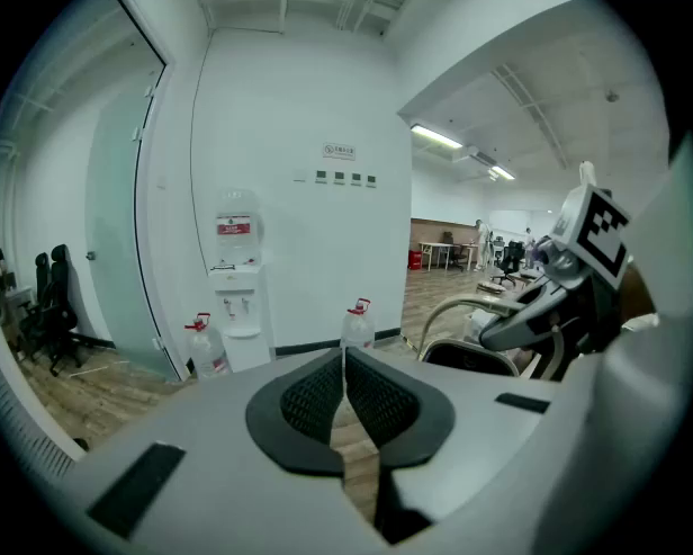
How much farther off is the point at <444, 265> than the point at <343, 132>?
A) 546 cm
B) 933 cm
C) 320 cm
D) 1593 cm

C

From the camera, how far is the point at <286, 223>?
A) 105 cm
B) 150 cm

A

How far back from the lens is the point at <415, 340>?
A) 153 cm
B) 278 cm

A

Say how far the point at <343, 132> is from the point at <325, 307>.
A) 257 cm
B) 66 cm
C) 130 cm

C

Depth reading at the point at <325, 307>?
A) 130 cm
B) 273 cm
C) 395 cm
D) 188 cm

A

How far is the point at <354, 311> from where the picture was taken?
A) 67 cm
B) 117 cm

B

